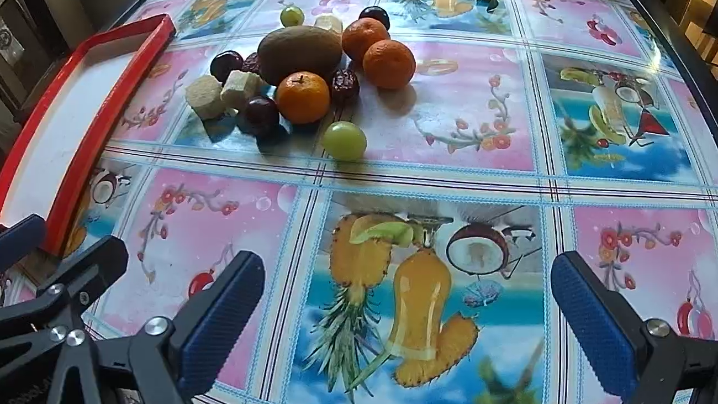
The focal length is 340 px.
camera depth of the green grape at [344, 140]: 20 centimetres
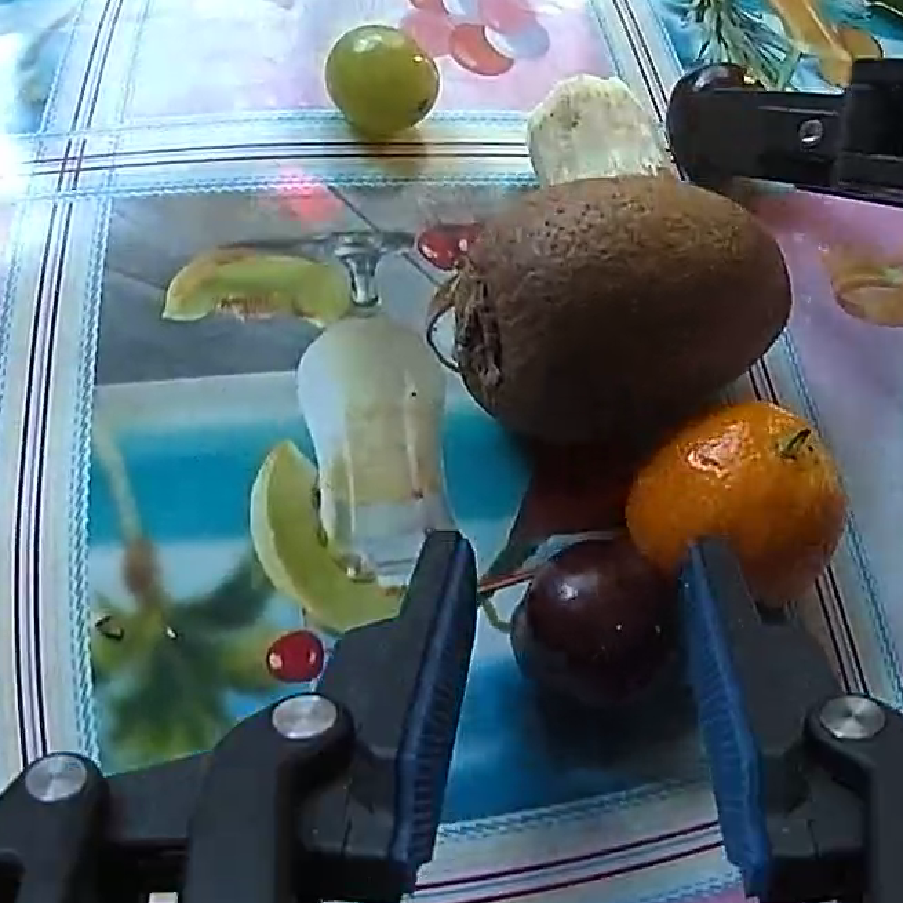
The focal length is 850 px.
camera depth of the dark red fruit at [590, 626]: 12 centimetres
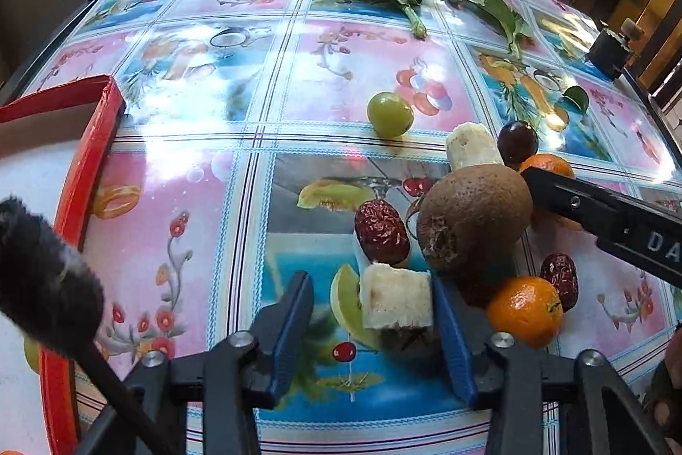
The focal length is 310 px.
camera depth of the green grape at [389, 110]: 16 centimetres
